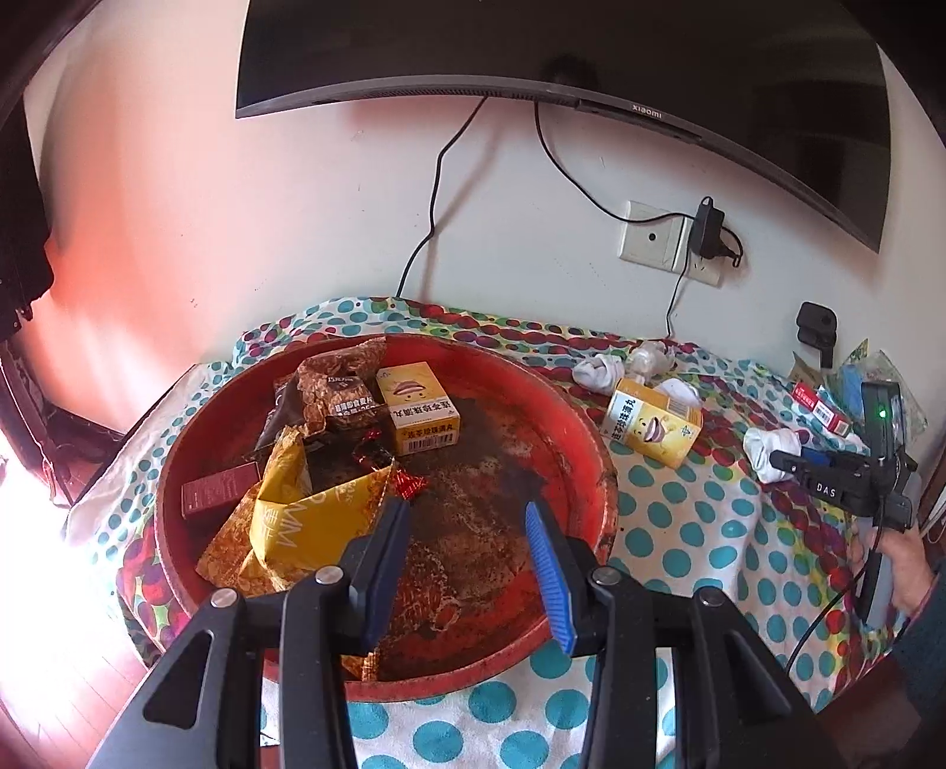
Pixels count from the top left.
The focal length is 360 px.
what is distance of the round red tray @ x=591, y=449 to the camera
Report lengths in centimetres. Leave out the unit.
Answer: 25.5
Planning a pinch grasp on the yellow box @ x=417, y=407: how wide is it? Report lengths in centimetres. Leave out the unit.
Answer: 5.2
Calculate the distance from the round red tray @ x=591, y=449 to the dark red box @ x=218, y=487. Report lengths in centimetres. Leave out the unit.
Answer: 26.5
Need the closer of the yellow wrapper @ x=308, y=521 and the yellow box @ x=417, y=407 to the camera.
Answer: yellow wrapper
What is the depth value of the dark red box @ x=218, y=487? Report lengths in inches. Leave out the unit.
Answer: 7.8
